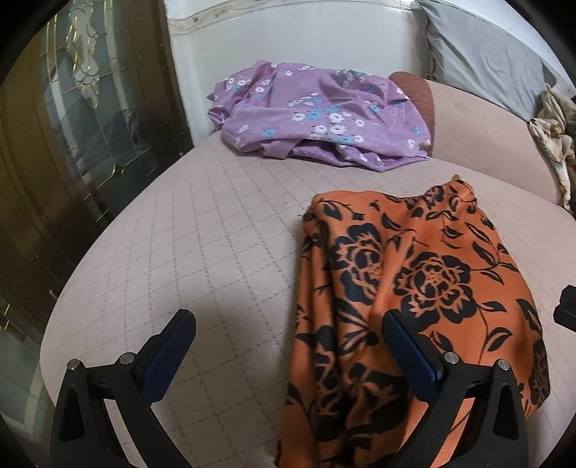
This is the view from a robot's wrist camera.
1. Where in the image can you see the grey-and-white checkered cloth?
Can't see any grey-and-white checkered cloth.
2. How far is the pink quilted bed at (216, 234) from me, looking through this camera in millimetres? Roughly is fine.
258
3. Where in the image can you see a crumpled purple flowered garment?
(317, 115)
